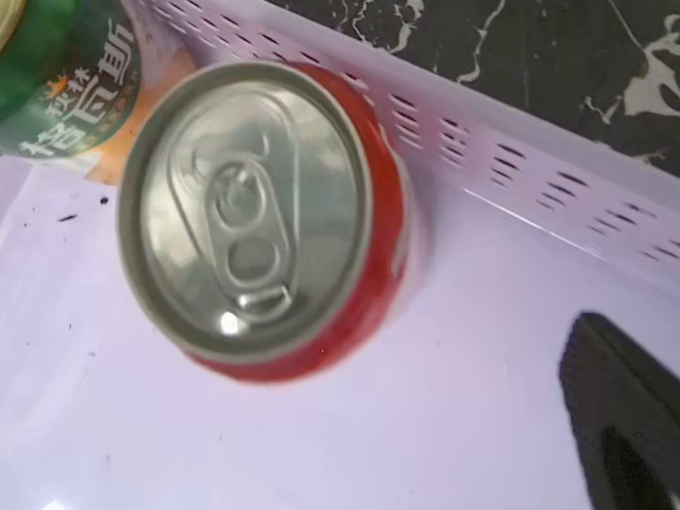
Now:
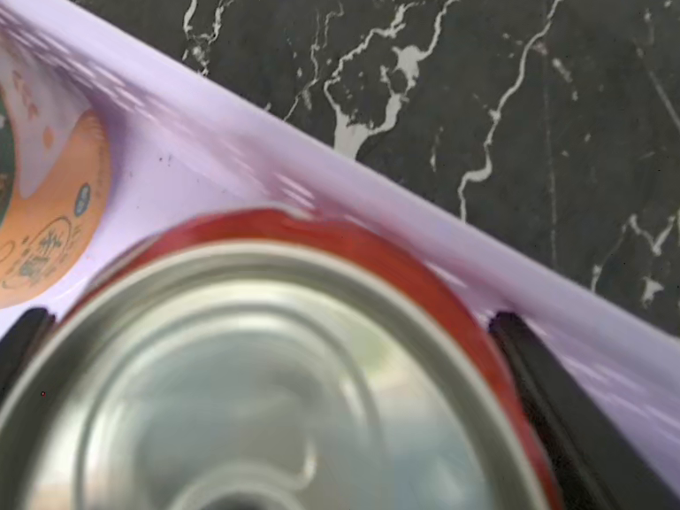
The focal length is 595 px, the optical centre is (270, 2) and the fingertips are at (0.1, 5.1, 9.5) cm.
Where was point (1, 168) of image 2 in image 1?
[133, 67]
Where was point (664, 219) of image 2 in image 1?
[613, 98]
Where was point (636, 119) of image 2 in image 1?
[592, 27]
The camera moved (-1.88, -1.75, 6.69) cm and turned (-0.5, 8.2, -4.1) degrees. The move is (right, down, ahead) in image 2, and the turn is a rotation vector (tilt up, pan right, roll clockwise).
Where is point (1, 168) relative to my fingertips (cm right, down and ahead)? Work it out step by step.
Same point in image 1: (133, 67)
Lens distortion: small
Corrected for the turn = (133, 67) rotated by (0.5, -8.2, 4.1) degrees = (35, 51)
Parallax in y = 51 − 168 = -117 px
Pixels from centre = 51 − 2 = 49 px
Depth = (focal length × move down − pixels from centre × move ahead) / parallax = (595 × (-1.75) − 49 × 6.69) / (-117) = (-1041.25 − 327.81) / (-117) = -1369.06 / (-117) = 11.7 cm
Right of the camera ≈ -5.3 cm
Down from the camera ≈ 3.0 cm
From the fingertips = (right, down, depth) − fingertips = (-5.3, 3.0, 11.7) − (0.1, 5.1, 9.5) = (-5.4, -2.1, 2.2) cm
Between the fingers? no
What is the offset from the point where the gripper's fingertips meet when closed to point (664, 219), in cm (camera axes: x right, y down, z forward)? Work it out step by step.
Same point in image 1: (613, 98)
Lens distortion: small
Corrected for the turn = (613, 98) rotated by (0.5, -8.2, 4.1) degrees = (500, 106)
Parallax in x = 500 − 664 = -164 px
Pixels from centre = 500 − 270 = 230 px
Depth = (focal length × move right − pixels from centre × move ahead) / parallax = (595 × (-1.88) − 230 × 6.69) / (-164) = (-1118.6 − 1538.7) / (-164) = -2657.3 / (-164) = 16.2 cm
Right of the camera ≈ 10.8 cm
Down from the camera ≈ 5.5 cm
From the fingertips = (right, down, depth) − fingertips = (10.8, 5.5, 16.2) − (0.1, 5.1, 9.5) = (10.7, 0.4, 6.7) cm
Between the fingers? no
